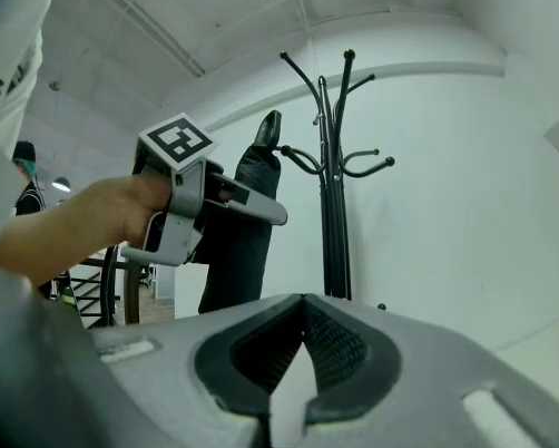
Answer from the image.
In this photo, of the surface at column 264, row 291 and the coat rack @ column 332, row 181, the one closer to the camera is the coat rack @ column 332, row 181.
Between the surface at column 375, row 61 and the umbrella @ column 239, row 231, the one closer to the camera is the umbrella @ column 239, row 231.
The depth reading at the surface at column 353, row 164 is 67 centimeters.
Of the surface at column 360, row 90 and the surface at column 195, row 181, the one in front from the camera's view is the surface at column 195, row 181.
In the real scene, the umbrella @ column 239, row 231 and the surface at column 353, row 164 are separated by 66 centimeters, point to point.
